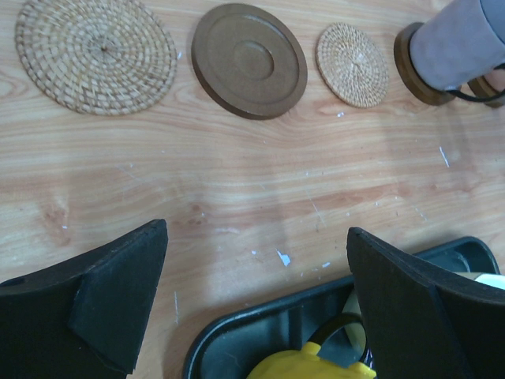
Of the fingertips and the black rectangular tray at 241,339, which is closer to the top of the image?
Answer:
the fingertips
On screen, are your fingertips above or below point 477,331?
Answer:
above
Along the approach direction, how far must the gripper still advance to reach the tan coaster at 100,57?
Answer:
around 13.6 cm
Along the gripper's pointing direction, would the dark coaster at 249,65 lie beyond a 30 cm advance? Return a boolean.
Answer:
false
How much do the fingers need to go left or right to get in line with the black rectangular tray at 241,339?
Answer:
left by 1.1 cm
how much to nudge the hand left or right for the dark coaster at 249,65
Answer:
left by 1.0 cm
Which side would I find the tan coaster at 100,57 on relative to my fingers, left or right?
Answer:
left
